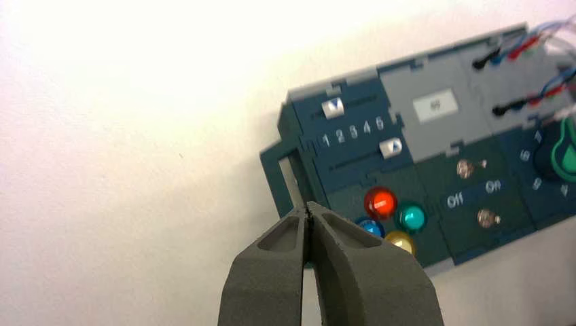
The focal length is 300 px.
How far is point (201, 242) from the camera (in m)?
0.347
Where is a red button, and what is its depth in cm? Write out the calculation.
Pixel: (380, 202)
Opposite edges: (364, 203), (396, 203)
Size in the image = 396 − 364 = 32 px
Real size ≈ 3.0 cm
Distance = focal length × real size / size in the image = 300 × 3.0 / 32 = 28.1 cm
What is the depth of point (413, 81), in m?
0.316
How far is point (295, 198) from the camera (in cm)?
36.3
